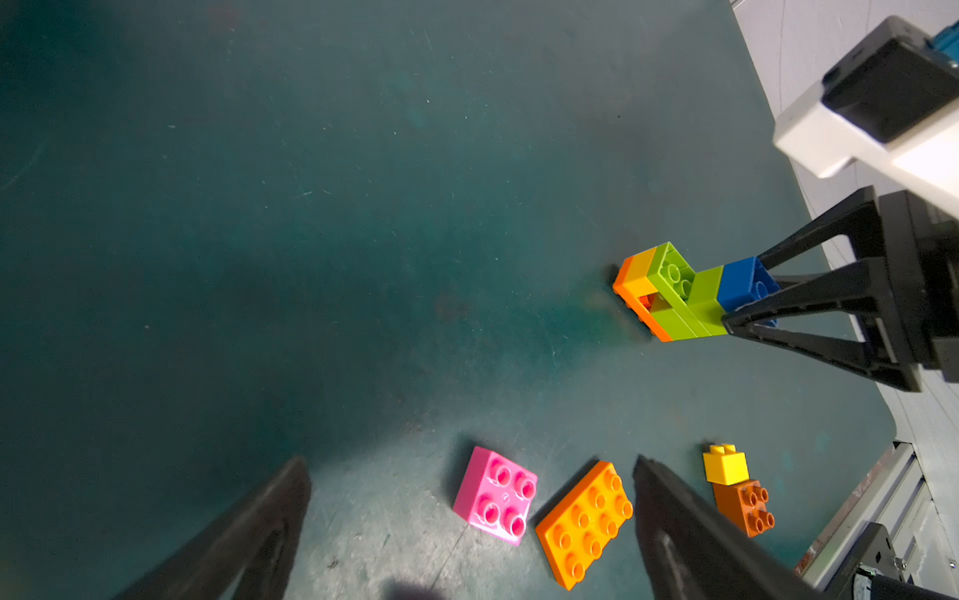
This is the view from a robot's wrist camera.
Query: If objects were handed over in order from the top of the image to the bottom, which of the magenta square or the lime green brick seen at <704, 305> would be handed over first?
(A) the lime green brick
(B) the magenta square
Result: A
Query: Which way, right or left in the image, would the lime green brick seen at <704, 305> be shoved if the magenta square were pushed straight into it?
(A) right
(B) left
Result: A
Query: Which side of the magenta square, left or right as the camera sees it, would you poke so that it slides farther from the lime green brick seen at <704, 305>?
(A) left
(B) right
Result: B
